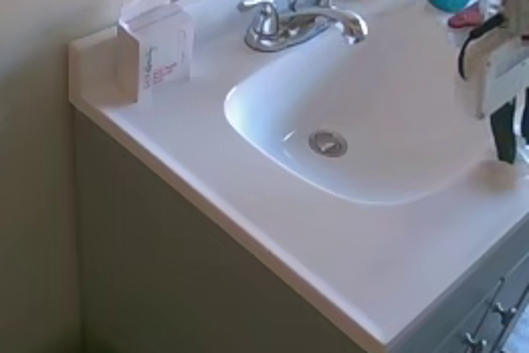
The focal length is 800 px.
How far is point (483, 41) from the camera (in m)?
0.800
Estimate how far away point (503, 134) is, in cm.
88.6
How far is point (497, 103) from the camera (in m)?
0.830
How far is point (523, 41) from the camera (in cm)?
81.6
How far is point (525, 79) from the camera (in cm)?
85.0
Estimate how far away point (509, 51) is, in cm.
81.0
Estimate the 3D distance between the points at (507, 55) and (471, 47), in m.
0.047
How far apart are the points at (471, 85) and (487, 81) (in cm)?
1.8
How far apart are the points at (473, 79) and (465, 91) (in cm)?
1.8
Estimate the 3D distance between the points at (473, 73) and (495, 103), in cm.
5.4
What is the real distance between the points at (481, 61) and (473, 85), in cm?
2.6
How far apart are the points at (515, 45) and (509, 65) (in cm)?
2.3
